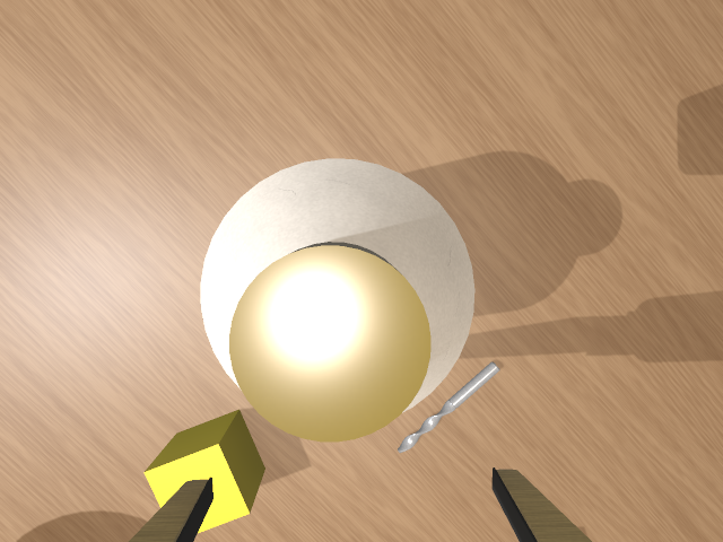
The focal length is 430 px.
- In this picture, how far from the camera is the block?
- 6.8 inches
- In the wrist-mounted camera's picture, how far above or below the tool's aim does the bottle appear?
- Up 2.3 inches
- Figure out the three-component gripper-frame offset to the spot at x=479, y=272.
- Right 2.4 inches, up 1.7 inches, forward 3.6 inches
- The drill bit sits on which side of the fingers, left or right?
- Right
- sideways move needed to align with the bottle?
- Left 0.1 inches
- left/right distance from the fingertips to the block
- Left 2.2 inches
